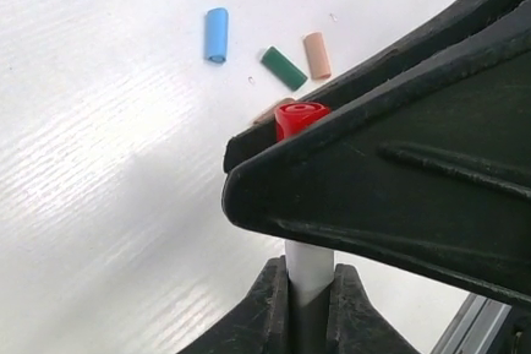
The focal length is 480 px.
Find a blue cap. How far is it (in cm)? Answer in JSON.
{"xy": [217, 18], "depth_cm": 28.7}
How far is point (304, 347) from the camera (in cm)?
11.9
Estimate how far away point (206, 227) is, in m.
0.275
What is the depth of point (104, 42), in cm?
25.4
